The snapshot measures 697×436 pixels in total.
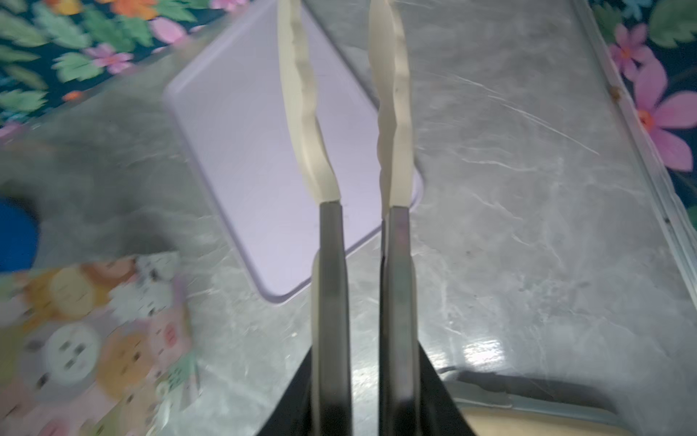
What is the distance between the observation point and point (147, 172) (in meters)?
0.409

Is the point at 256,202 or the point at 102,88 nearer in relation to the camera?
the point at 256,202

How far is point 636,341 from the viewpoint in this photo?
0.259m

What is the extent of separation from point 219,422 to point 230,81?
47.6 centimetres

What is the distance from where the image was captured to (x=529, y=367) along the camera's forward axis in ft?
0.913

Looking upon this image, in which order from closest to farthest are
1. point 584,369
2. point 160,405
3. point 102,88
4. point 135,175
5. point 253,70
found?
point 584,369 → point 160,405 → point 253,70 → point 135,175 → point 102,88

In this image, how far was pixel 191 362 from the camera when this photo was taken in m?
0.358

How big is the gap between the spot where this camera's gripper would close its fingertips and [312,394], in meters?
0.037

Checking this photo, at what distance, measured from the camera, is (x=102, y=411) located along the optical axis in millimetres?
251

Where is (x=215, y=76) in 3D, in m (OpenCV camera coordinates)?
(-0.241, -0.202, 0.392)

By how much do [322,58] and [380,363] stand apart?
383 mm

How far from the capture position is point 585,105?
11.17 inches

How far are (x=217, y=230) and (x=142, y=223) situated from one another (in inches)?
5.84

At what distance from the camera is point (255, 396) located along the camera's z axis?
0.343 meters

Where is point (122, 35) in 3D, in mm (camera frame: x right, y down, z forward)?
(-402, -270, 403)

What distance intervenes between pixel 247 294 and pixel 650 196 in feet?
1.668

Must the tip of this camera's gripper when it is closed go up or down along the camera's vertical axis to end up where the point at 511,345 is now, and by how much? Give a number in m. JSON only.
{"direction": "down", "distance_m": 0.096}

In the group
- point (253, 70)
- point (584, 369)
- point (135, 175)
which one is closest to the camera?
point (584, 369)

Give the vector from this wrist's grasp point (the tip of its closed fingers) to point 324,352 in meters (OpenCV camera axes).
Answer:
(-0.009, -0.017, -0.033)

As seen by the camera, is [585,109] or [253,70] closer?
[585,109]

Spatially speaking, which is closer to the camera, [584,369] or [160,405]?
[584,369]

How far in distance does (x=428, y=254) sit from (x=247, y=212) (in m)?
0.264

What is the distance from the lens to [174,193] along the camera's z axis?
395 millimetres

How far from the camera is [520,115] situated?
0.298 metres

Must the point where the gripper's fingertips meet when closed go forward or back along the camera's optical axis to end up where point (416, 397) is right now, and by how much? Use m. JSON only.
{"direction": "back", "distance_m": 0.034}

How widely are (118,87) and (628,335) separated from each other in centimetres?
81.4

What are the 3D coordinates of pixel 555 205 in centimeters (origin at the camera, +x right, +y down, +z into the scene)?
(22.0, -0.6, 28.3)
